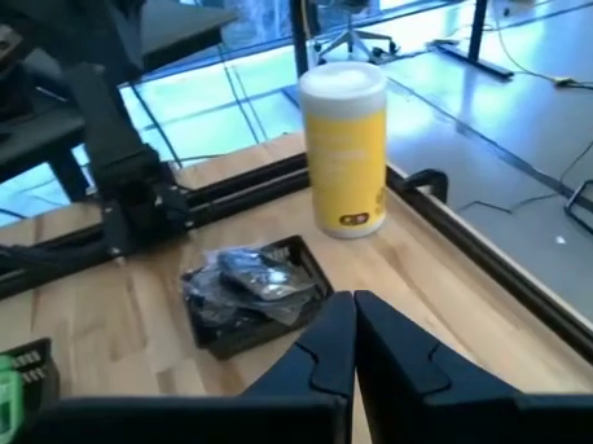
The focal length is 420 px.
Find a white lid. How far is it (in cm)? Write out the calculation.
Position in the image: (343, 86)
Endpoints: (299, 89), (385, 89)
Size in the image = 385 - 299 = 86 px
Real size ≈ 9.7 cm
Distance from the camera = focal length * real size / size in the image = 420 * 9.7 / 86 = 47.4 cm
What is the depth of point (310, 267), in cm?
50.8
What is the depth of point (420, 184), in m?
0.642
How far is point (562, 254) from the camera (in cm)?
166.2
